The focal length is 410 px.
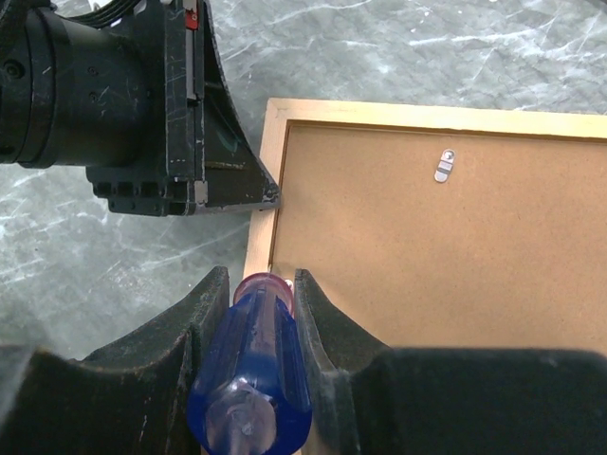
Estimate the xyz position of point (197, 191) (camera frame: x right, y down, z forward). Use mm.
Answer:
(-43, -15, 166)

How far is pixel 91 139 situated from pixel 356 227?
0.528ft

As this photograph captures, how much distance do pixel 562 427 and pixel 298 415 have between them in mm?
63

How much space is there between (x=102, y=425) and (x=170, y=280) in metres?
0.238

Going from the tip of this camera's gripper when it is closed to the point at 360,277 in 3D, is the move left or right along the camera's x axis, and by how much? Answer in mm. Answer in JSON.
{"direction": "right", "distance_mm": 50}

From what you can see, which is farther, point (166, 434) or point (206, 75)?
point (206, 75)

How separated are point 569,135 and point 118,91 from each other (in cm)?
24.9

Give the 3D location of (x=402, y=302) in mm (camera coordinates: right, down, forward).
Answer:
(59, 45, 250)

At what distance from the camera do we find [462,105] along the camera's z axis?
0.925 feet

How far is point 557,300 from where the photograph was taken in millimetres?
244

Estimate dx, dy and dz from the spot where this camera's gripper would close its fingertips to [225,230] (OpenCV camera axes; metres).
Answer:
(-0.039, -0.016, 0.130)

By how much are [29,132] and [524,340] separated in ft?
0.863

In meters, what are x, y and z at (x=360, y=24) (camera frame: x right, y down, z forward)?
(0.041, -0.147, 0.299)

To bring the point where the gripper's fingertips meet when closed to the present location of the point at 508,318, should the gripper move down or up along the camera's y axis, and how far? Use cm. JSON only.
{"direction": "down", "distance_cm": 3.5}

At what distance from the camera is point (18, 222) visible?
29.2cm

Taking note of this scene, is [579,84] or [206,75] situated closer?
[206,75]

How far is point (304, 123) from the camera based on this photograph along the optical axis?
27.1 cm

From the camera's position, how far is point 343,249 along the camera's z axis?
259 mm

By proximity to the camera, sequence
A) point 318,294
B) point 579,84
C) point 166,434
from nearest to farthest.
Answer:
point 166,434, point 318,294, point 579,84

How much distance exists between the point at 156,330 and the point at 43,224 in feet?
0.854

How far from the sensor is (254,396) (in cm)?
8.3

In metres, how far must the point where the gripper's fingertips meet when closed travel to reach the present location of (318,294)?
0.038

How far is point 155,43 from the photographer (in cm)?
15.9

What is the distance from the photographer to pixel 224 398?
0.082 metres

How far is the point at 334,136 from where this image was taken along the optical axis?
272 mm

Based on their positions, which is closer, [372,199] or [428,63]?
[372,199]

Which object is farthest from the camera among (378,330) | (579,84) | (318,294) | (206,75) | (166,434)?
(579,84)
